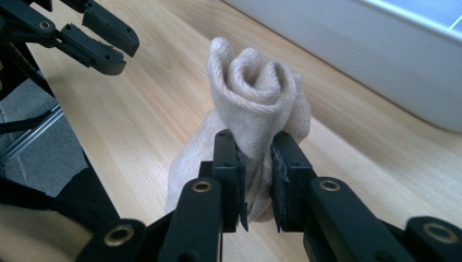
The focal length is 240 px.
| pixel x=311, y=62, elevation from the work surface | 0.0 centimetres. |
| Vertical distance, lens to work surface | 18.3 centimetres. |
